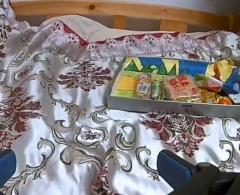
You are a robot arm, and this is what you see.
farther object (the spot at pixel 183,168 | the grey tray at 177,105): grey tray at 177,105
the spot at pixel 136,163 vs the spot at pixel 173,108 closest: spot at pixel 136,163
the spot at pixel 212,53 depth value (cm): 74
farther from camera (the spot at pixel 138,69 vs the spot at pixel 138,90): spot at pixel 138,69
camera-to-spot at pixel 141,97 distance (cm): 52
